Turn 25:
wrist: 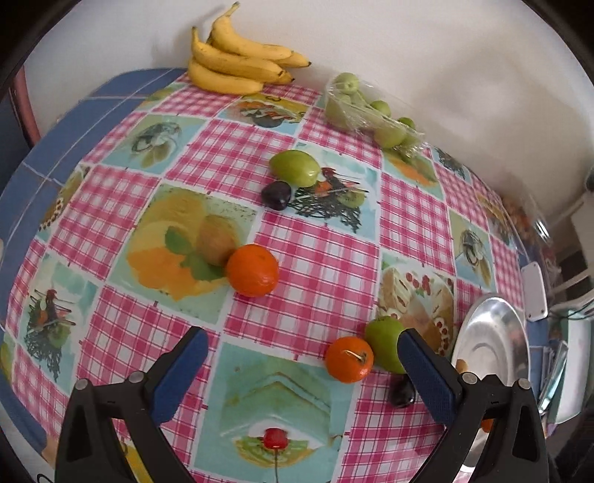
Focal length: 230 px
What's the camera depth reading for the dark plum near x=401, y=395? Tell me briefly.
Somewhere near 15.7 centimetres.
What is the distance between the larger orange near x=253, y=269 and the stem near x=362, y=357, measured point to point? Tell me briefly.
approx 10.3 centimetres
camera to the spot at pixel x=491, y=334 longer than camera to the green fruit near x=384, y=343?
yes
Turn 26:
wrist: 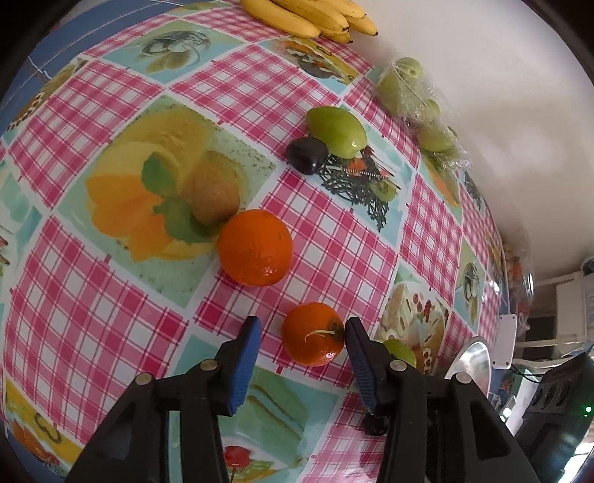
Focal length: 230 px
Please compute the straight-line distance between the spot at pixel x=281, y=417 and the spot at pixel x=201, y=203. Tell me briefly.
About 14.0 centimetres, straight-line.
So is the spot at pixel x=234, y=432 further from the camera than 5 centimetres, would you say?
yes
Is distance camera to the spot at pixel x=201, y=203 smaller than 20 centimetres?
yes
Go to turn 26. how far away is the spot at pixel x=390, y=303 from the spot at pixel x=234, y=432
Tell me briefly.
Roughly 15.8 centimetres in a straight line.
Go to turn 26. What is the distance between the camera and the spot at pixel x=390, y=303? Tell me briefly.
It's roughly 18.4 centimetres from the lens.
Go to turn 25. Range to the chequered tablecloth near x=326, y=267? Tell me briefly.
It's about 21.1 centimetres away.
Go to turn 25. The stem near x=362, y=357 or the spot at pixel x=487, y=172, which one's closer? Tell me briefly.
The stem near x=362, y=357 is nearer the lens.
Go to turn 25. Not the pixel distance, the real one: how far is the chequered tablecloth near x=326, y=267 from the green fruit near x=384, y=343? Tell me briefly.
About 8.6 centimetres, straight-line.
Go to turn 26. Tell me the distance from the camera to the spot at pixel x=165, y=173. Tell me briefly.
11.7 centimetres from the camera.
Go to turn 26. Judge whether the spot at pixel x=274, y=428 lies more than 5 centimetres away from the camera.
yes
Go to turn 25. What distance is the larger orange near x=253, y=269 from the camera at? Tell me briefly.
I'd say 16.0 centimetres.
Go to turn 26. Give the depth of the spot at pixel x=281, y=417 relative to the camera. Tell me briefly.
12.6 centimetres from the camera.
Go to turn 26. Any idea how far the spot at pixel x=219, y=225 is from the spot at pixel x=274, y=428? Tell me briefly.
Looks like 13.7 centimetres.
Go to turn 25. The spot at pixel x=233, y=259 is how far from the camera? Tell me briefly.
Its depth is about 16.2 centimetres.
